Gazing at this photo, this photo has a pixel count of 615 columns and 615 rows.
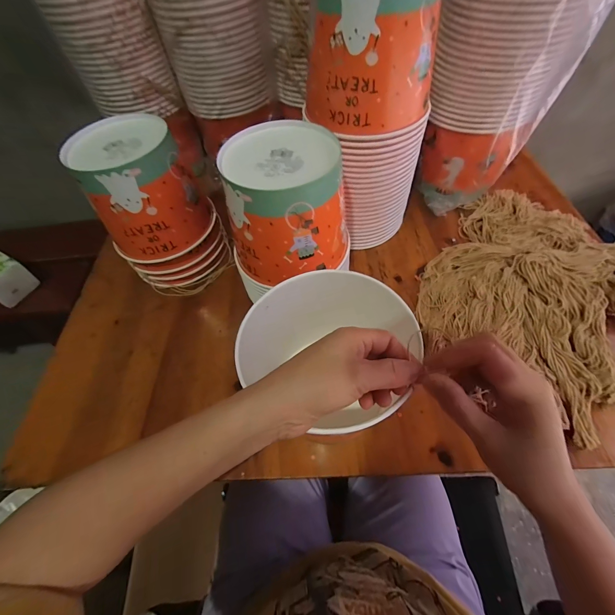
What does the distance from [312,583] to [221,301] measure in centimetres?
35.6

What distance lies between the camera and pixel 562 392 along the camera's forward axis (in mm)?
328

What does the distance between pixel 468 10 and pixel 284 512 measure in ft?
2.35

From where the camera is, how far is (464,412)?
214mm

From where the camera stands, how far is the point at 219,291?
485mm

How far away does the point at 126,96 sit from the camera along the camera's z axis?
1.633 feet

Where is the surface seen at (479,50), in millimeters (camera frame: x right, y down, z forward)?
(220, -328, 388)

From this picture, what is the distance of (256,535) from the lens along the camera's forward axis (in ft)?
1.40

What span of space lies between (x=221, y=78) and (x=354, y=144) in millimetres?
273

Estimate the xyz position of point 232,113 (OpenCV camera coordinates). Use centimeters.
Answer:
(-13.0, -33.6, 52.5)

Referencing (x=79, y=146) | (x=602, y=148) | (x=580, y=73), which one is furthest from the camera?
(x=602, y=148)

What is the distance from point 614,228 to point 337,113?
124.8cm

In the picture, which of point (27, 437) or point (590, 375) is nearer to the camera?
point (590, 375)

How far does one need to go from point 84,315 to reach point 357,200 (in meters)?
0.46

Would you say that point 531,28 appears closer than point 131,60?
Yes

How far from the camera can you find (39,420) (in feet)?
1.27

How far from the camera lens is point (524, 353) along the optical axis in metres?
0.35

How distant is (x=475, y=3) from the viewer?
361 millimetres

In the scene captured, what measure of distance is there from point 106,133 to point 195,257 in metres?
0.19

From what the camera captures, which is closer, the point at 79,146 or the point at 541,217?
the point at 79,146

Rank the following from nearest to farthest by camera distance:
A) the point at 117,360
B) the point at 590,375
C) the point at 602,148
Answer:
1. the point at 590,375
2. the point at 117,360
3. the point at 602,148

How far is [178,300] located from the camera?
483 mm

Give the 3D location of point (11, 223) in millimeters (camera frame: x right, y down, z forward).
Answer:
(-1186, -337, 1215)
